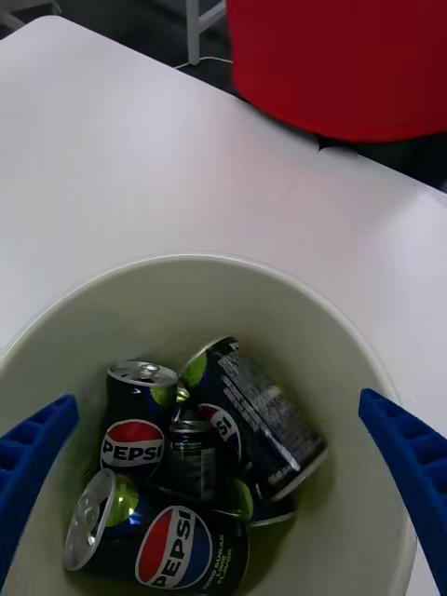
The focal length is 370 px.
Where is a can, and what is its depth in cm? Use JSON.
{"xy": [112, 526], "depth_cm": 19.7}
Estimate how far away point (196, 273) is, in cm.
21.8
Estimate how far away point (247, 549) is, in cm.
22.7
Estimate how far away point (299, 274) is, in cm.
46.5
